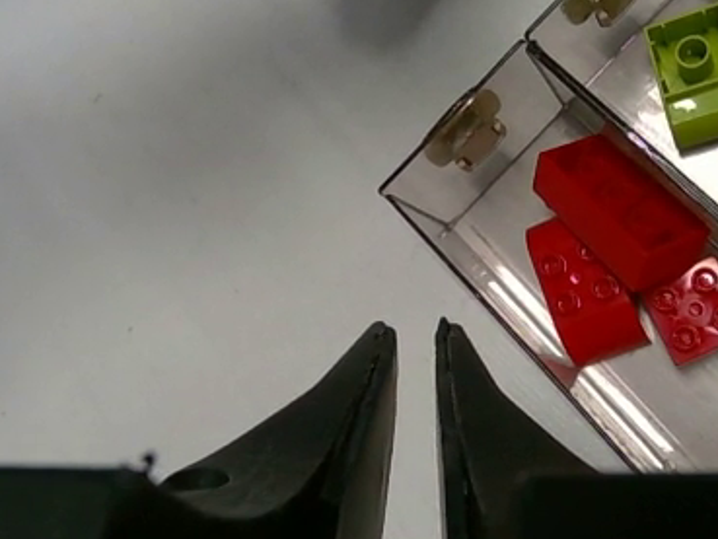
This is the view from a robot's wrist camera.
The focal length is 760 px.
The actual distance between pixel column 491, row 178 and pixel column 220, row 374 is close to 17 centimeters.
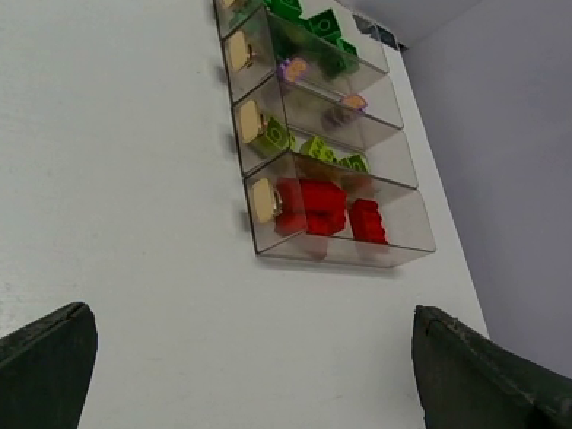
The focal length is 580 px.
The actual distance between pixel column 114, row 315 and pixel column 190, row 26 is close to 32 centimeters.
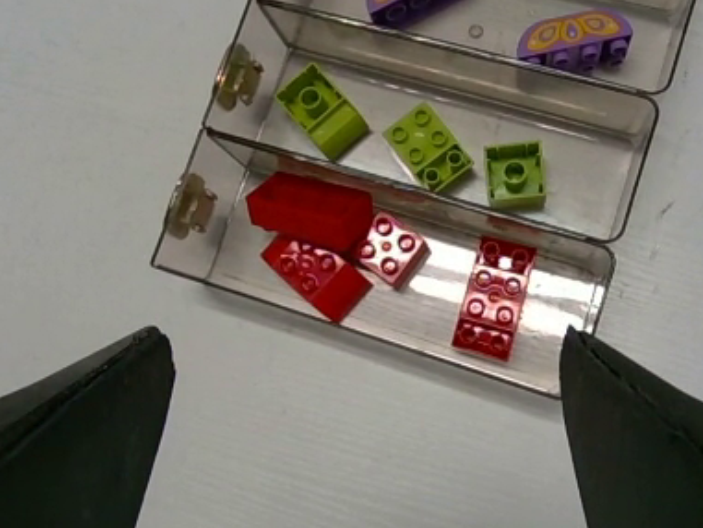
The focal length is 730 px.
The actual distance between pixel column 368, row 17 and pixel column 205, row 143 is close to 14 centimeters.
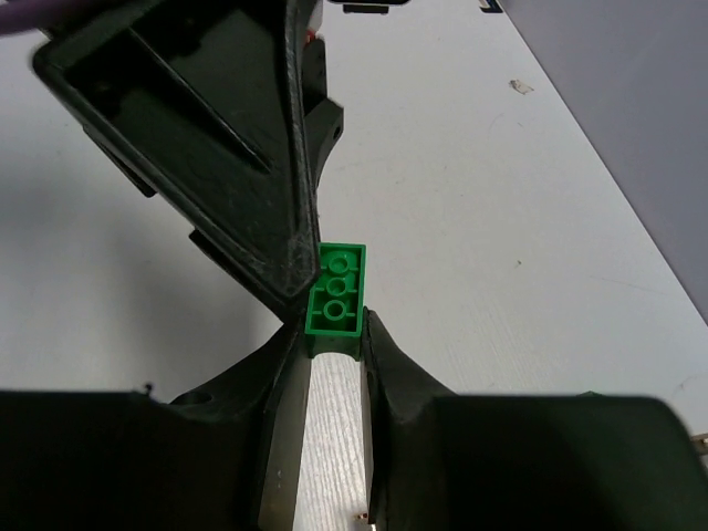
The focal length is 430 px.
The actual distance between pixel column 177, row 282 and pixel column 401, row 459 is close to 35 centimeters.
